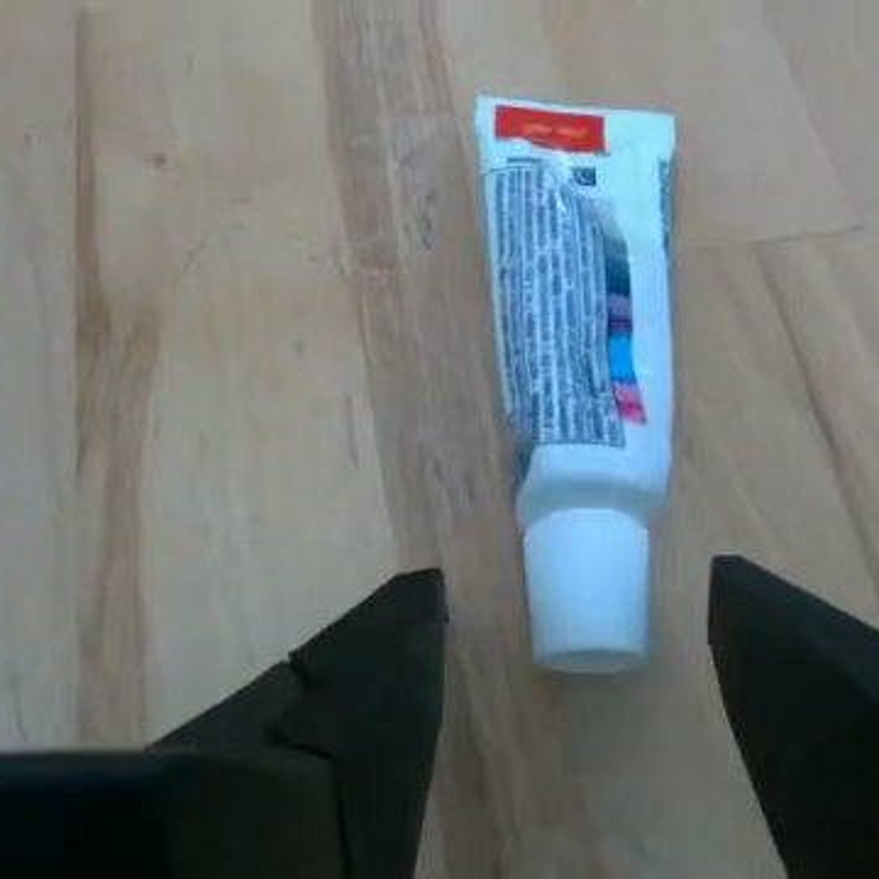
For the TCP to aim directly at the white tube at (577, 159), the required in-plane correction is 0.003 metres to the right and 0.055 metres up.
The white tube at (577, 159) appears at a camera distance of 0.138 metres.
